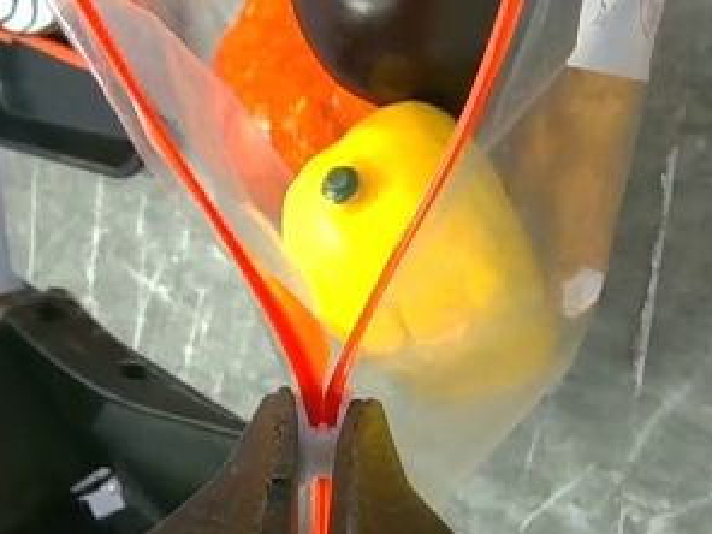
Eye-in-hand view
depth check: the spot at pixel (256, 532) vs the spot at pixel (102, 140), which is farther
spot at pixel (102, 140)

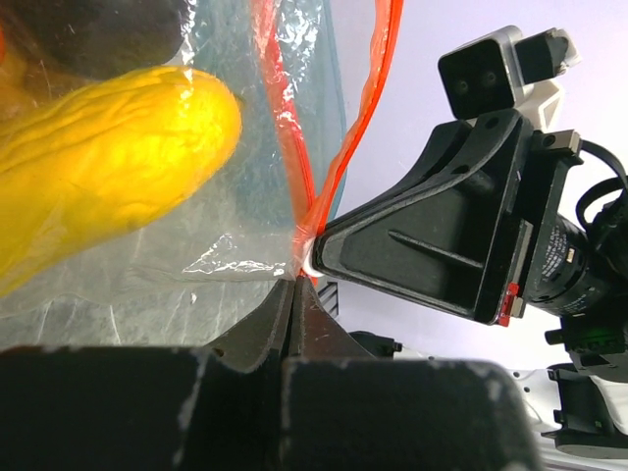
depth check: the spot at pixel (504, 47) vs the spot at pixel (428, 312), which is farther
spot at pixel (428, 312)

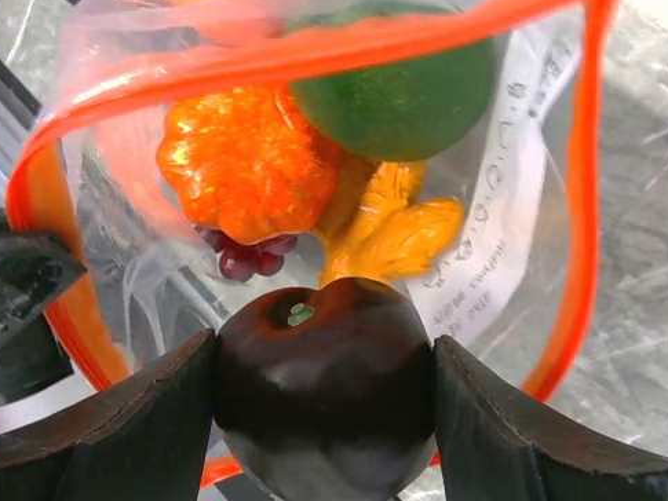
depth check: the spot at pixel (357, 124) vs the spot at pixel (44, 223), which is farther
spot at pixel (357, 124)

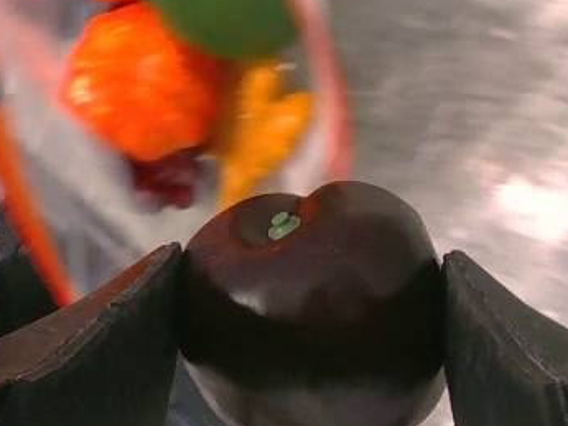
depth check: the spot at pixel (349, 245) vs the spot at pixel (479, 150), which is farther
spot at pixel (479, 150)

